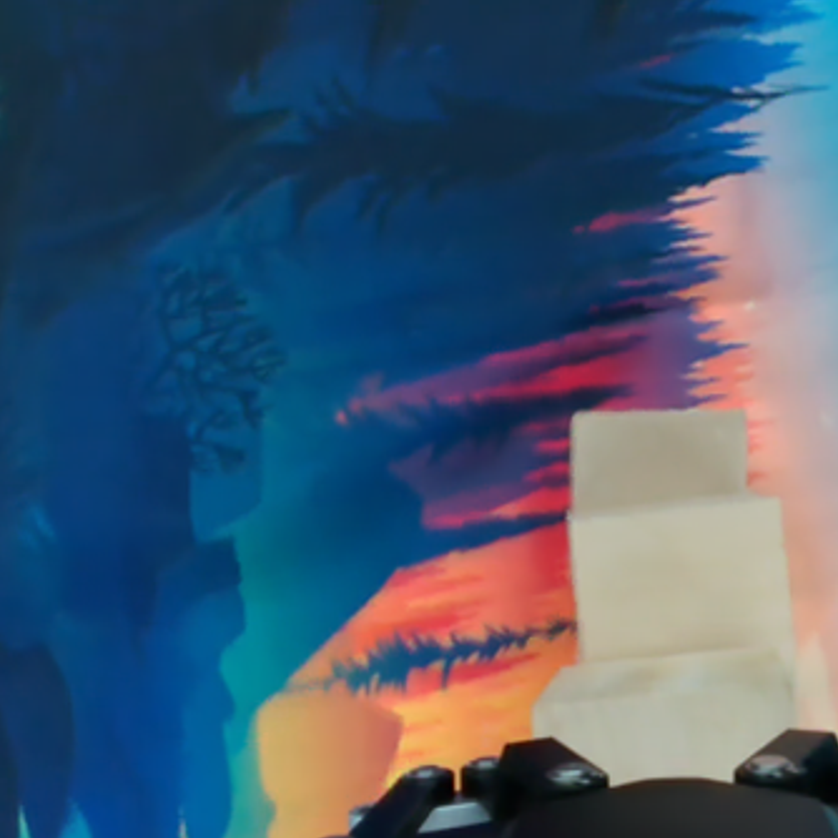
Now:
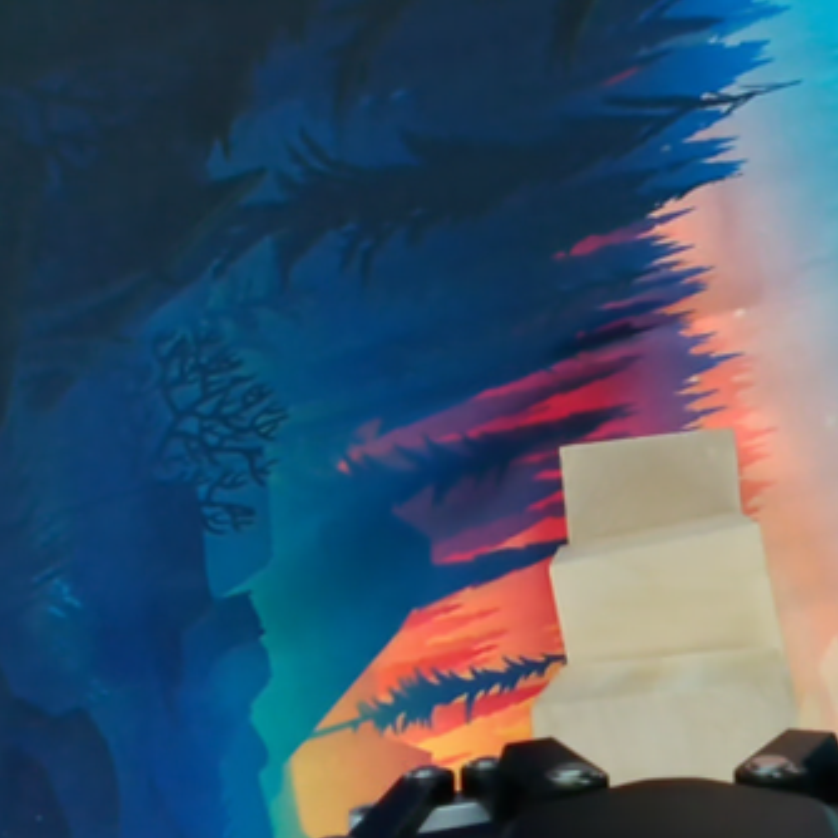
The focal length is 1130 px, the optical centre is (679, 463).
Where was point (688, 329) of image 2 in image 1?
[698, 315]
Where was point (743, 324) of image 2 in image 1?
[752, 316]
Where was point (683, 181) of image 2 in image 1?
[706, 170]
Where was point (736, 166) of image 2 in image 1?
[758, 162]
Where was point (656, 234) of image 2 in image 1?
[674, 218]
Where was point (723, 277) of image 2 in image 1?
[737, 268]
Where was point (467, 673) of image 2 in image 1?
[447, 640]
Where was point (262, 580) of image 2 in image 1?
[246, 526]
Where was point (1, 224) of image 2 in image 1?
[8, 135]
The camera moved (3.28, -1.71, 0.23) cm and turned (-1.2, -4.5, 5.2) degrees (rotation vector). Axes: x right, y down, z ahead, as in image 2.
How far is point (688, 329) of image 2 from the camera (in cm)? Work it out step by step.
In image 1: (698, 315)
Lens distortion: small
Corrected for the turn = (698, 315) rotated by (1.2, 4.5, -5.2) degrees = (772, 285)
Shift in x = 772 − 688 = 84 px
Pixels from centre = 772 − 679 = 93 px
Depth = (focal length × move right − pixels from centre × move ahead) ÷ shift = (1130 × 3.28 − 93 × 0.23) ÷ 84 = (3706.4 − 21.39) ÷ 84 = 3685.01 ÷ 84 = 43.9 cm
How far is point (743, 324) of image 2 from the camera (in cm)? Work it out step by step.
In image 1: (752, 316)
Lens distortion: small
Corrected for the turn = (752, 316) rotated by (1.2, 4.5, -5.2) degrees = (827, 281)
Shift in x = 827 − 743 = 84 px
Pixels from centre = 827 − 679 = 148 px
Depth = (focal length × move right − pixels from centre × move ahead) ÷ shift = (1130 × 3.28 − 148 × 0.23) ÷ 84 = (3706.4 − 34.04) ÷ 84 = 3672.36 ÷ 84 = 43.7 cm
